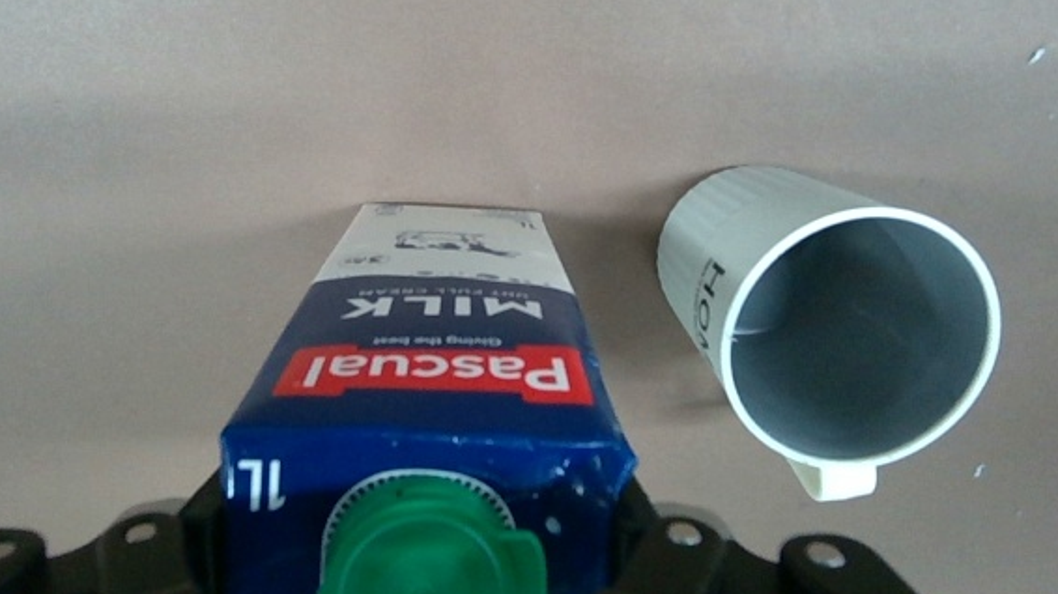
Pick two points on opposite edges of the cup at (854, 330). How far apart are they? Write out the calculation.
Physical size: about 11.4 cm
Edges: (724, 172), (940, 435)
Apparent size = sqrt((940 - 724)^2 + (435 - 172)^2) = 340 px
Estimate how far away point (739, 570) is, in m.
0.110
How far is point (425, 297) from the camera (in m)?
0.185
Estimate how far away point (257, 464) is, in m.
0.120
